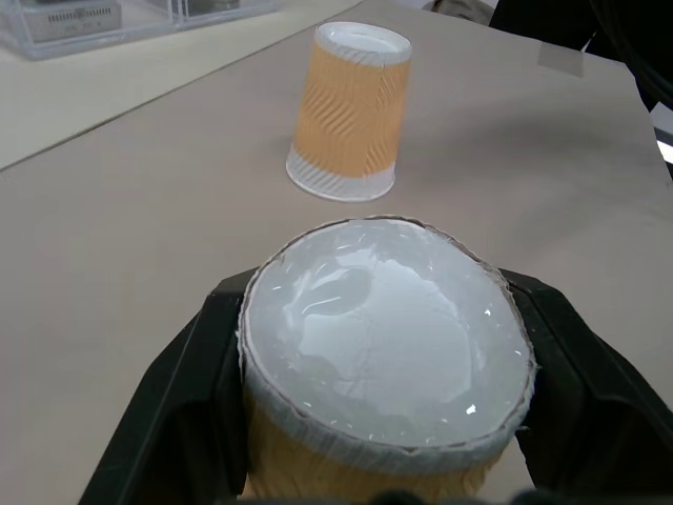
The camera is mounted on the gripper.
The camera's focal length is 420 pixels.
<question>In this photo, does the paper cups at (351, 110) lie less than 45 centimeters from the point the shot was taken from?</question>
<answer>Yes</answer>
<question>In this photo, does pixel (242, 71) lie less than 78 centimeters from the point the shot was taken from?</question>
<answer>Yes</answer>
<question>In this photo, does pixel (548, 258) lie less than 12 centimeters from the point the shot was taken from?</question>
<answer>No</answer>
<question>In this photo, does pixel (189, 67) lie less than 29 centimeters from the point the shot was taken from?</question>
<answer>No</answer>
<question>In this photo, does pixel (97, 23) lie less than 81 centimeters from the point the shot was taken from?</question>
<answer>Yes</answer>
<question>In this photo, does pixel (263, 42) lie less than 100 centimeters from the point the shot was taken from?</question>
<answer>Yes</answer>
